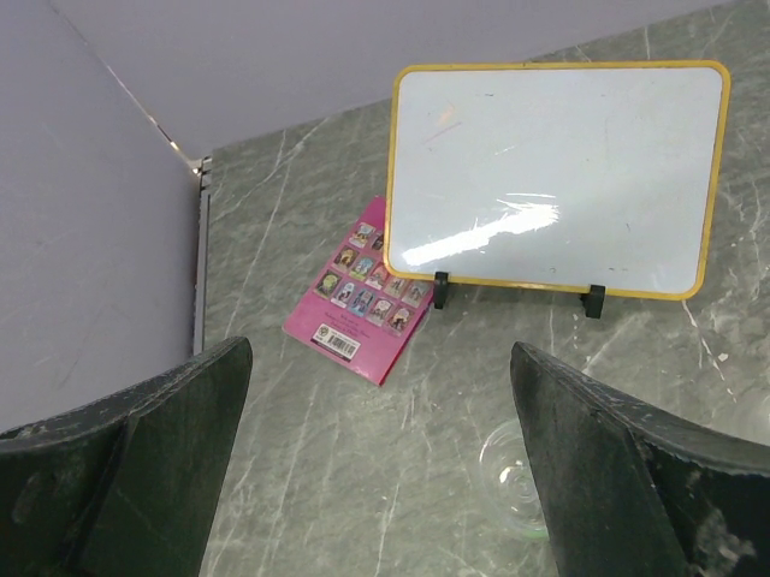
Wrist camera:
Judging by the image, how wide do you think the white board is?
=> That'd be about 8.2 inches.
How far is the pink booklet from me, looking through this camera?
=> I'd estimate 20.1 inches.
Tell me how long the white board is, end to end.
=> Around 11.7 inches, longest side.
How much distance separates the camera from the white board?
=> Approximately 17.4 inches.
